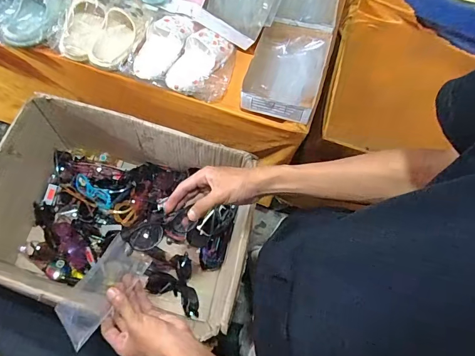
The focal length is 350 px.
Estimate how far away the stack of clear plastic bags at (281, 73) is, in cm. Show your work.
Opposite edges: (298, 25), (275, 118)
True size ≈ 22.8 cm
Size in pixels = √((298 - 275)² + (118 - 25)²) = 96 px
Depth = focal length × true size / size in pixels = 350 × 22.8 / 96 = 83.1 cm
